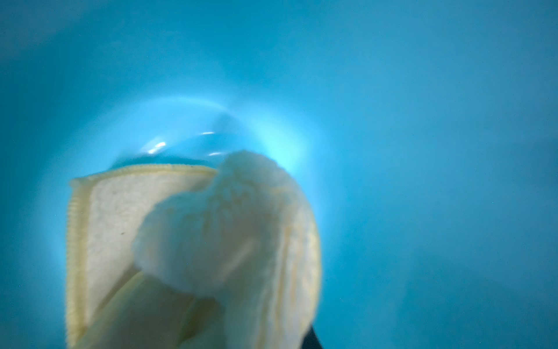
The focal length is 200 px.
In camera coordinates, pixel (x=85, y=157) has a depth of 9.8 centimeters.
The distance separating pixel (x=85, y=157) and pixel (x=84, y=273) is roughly 5.3 centimeters.
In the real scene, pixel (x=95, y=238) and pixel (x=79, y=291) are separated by 2.5 centimeters, point to point.
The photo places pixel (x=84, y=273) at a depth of 9.6 centimeters.
